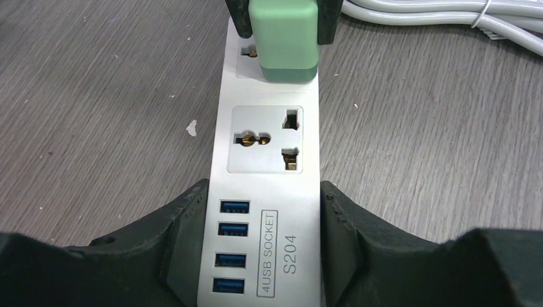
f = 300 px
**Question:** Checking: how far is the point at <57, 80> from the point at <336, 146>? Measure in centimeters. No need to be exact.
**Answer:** 19 cm.

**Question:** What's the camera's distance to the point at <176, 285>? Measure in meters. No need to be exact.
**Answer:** 0.09 m.

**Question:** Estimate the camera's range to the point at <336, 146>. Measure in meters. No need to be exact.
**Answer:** 0.16 m.

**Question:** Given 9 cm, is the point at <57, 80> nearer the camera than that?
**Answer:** No.

